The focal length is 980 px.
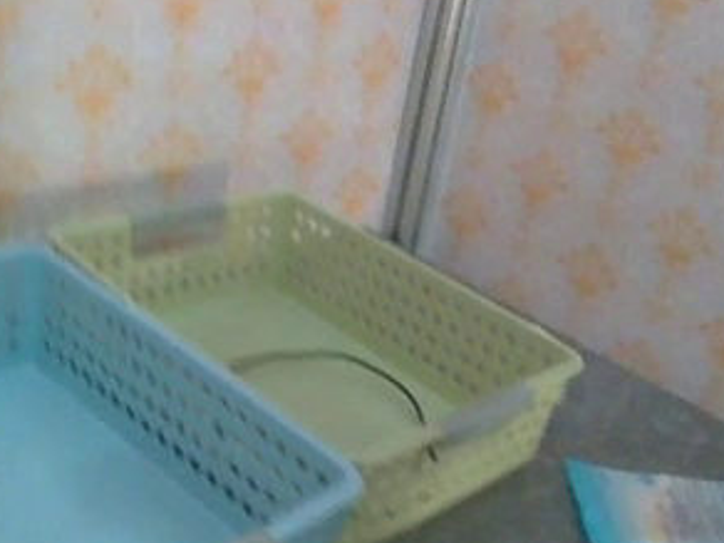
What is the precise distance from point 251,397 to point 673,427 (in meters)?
0.357

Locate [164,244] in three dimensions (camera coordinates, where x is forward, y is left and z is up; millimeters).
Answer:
(696, 140, 19)

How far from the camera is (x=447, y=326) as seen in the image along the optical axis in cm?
67.0

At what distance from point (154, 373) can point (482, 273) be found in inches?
18.36

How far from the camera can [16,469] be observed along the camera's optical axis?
0.533m

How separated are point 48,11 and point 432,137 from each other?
40.2 cm

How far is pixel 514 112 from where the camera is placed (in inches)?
34.85

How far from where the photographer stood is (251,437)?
1.625 ft

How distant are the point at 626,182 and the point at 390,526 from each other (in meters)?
0.414

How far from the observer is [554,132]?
0.860m

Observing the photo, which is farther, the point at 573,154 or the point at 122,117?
the point at 573,154

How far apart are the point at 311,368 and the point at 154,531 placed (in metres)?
0.204

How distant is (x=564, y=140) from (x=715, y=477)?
0.330 metres

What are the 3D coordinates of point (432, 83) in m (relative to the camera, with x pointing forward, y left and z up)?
(0.910, -0.066, 0.174)

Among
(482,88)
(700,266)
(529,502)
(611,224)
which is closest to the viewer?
(529,502)

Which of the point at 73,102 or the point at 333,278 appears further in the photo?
the point at 333,278

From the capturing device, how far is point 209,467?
52.4 centimetres

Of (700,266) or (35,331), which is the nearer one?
(35,331)

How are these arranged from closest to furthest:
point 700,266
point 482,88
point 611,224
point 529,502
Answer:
point 529,502 → point 700,266 → point 611,224 → point 482,88

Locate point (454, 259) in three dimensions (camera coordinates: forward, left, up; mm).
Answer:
(963, -92, 12)

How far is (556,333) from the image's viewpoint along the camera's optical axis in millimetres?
844

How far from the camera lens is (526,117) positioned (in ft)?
2.873

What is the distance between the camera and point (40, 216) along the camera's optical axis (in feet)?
2.274
